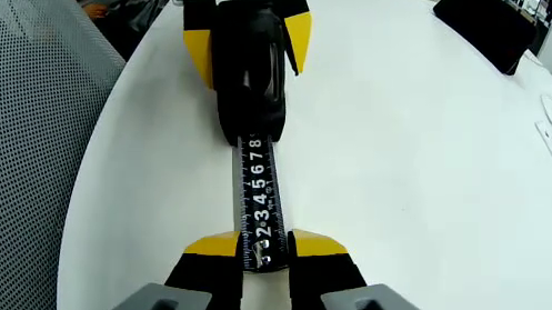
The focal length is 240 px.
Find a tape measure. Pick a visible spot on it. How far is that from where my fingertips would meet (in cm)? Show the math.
Where the fingertips would meet: at (265, 229), depth ≈ 12.5 cm
Tape measure: at (261, 205), depth ≈ 12.7 cm
Forward = object depth - fingertip depth = 12.7 - 12.5 = 0.2 cm
Right of the fingertips ≈ -0.2 cm
Down from the fingertips ≈ -1.5 cm
Distance = √(forward² + right² + down²) = √(0.2² + (-0.2)² + (-1.5)²) = 1.5 cm
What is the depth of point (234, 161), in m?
0.162
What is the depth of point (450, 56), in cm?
26.4
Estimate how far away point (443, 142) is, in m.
0.164
